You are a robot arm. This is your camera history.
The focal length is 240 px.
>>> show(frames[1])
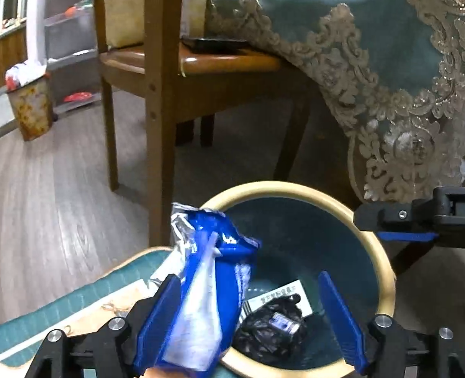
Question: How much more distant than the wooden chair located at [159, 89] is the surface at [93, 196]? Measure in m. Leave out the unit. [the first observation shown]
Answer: 0.373

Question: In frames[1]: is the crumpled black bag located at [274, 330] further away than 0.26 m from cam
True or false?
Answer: True

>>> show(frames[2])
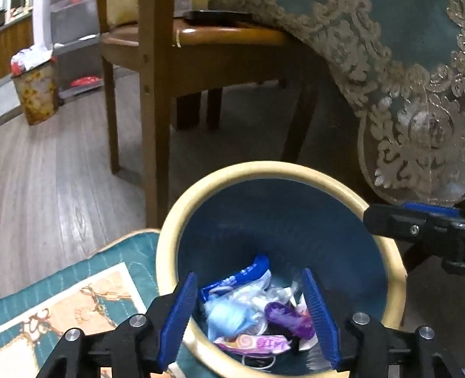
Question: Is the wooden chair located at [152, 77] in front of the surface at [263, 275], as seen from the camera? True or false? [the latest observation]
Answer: True

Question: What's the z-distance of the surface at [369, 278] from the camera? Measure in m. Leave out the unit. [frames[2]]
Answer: 0.240

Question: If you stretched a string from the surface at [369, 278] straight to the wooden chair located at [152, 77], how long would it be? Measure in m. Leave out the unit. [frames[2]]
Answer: 0.352

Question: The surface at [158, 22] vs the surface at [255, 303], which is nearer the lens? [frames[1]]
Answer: surface at [158, 22]

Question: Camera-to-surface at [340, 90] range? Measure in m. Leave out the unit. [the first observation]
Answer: 0.285

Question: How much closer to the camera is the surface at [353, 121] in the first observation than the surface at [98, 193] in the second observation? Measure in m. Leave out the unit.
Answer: 0.291

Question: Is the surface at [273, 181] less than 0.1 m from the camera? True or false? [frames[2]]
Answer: False

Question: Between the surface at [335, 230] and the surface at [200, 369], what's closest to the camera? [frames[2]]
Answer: surface at [200, 369]

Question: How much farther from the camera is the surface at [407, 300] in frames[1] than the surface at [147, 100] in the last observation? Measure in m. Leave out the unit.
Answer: 0.198

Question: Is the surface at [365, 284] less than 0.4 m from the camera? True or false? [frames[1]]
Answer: True

